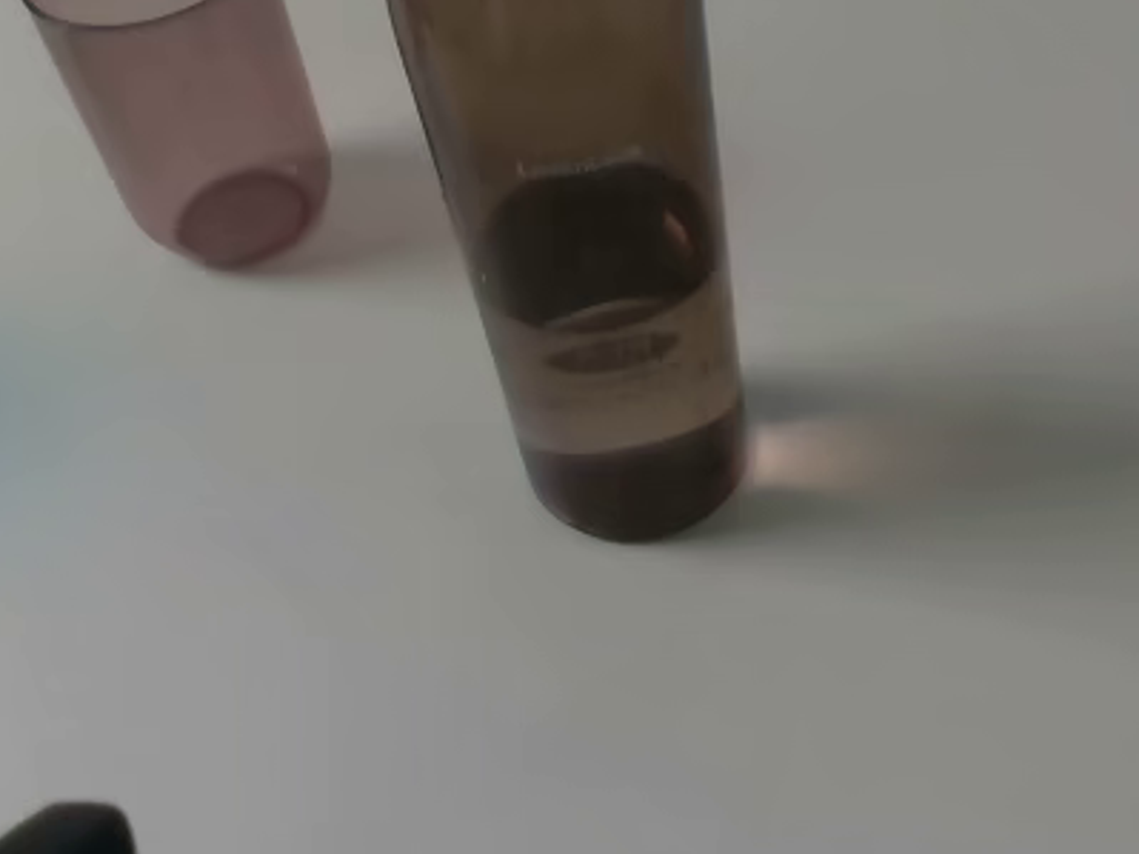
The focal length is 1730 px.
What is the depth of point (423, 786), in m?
0.45
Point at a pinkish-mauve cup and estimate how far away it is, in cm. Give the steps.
Position in the image: (178, 78)
Edge pixels: (82, 116), (298, 52)
Span in the image = sqrt((298 - 82)**2 + (116 - 52)**2) = 225 px
Actual span ~ 7.0 cm
Distance = focal length * actual span / span in the image = 1730 * 7.0 / 225 = 53.8 cm
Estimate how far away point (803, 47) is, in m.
0.64
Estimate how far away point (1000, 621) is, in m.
0.47
